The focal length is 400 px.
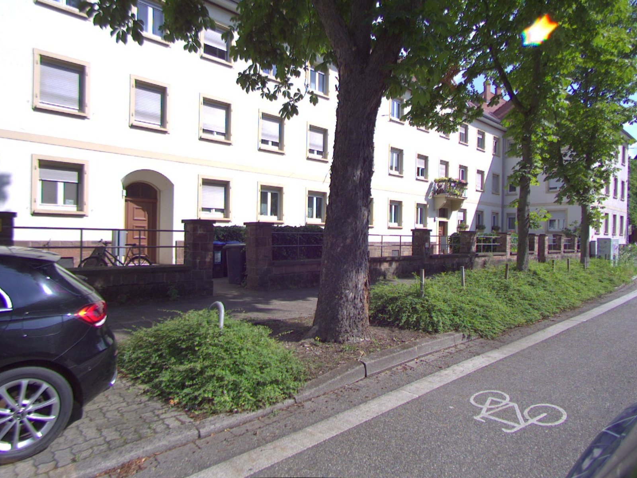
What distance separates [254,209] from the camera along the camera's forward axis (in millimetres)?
16575

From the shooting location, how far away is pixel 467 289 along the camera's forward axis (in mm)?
7469

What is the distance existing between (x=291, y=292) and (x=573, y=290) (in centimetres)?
673

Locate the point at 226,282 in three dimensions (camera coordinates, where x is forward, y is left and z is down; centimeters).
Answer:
(1066, 251, 114)

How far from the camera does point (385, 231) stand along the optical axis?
22.7 metres

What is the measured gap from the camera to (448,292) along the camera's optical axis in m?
6.82

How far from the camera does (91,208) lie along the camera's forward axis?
1227cm

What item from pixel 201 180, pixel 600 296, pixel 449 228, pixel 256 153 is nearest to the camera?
pixel 600 296

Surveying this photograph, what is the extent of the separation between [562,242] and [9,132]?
27963mm

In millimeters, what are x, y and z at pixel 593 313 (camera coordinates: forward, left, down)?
(8414, -5594, 1464)

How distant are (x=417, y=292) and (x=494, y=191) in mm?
28688

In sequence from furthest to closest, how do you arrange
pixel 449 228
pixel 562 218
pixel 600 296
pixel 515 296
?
pixel 562 218
pixel 449 228
pixel 600 296
pixel 515 296

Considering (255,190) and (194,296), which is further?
(255,190)

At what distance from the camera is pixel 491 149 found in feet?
104

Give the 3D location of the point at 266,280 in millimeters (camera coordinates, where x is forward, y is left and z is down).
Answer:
(9598, 1273, 969)

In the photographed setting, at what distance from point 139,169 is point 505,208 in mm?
29435

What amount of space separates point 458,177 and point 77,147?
21.8m

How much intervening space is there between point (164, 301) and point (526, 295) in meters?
7.46

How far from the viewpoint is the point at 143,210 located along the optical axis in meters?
14.1

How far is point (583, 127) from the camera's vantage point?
1358 cm

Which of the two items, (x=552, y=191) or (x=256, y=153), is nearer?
(x=256, y=153)

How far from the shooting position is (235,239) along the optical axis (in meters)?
12.6
